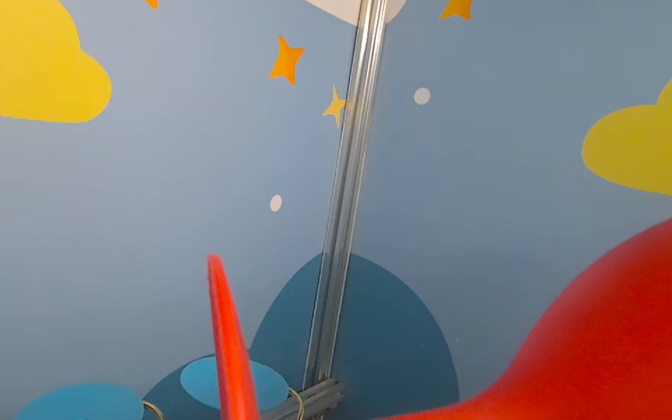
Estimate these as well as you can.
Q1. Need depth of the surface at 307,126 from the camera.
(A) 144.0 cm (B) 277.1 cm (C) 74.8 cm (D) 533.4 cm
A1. (C) 74.8 cm

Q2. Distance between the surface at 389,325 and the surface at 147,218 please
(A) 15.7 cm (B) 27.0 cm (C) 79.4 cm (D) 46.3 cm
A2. (D) 46.3 cm

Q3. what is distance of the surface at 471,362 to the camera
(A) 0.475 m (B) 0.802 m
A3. (B) 0.802 m

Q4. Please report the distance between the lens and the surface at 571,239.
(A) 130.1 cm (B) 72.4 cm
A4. (B) 72.4 cm

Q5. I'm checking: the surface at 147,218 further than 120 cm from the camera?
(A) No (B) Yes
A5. (A) No

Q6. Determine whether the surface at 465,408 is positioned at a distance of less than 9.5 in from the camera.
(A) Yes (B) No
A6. (A) Yes

